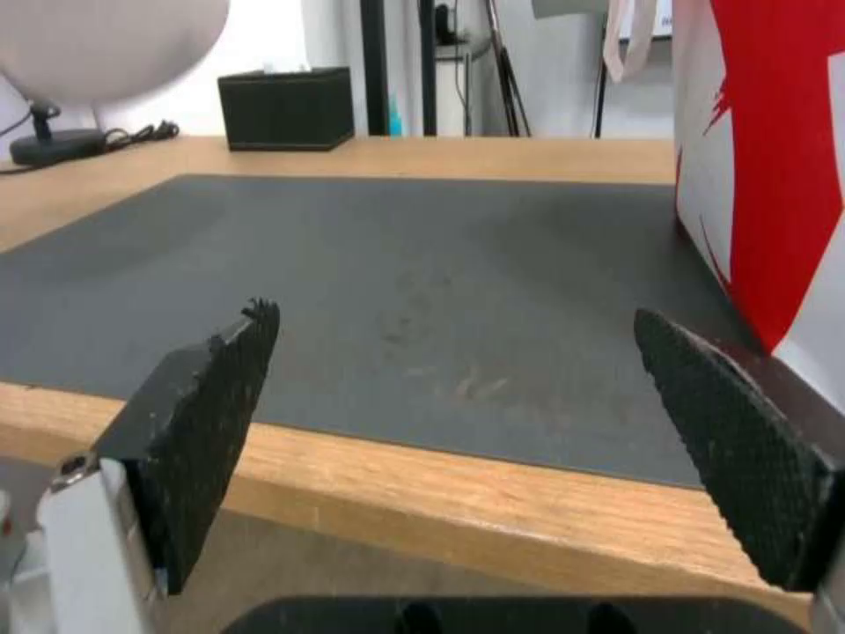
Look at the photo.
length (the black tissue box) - 226 mm
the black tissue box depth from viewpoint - 737 mm
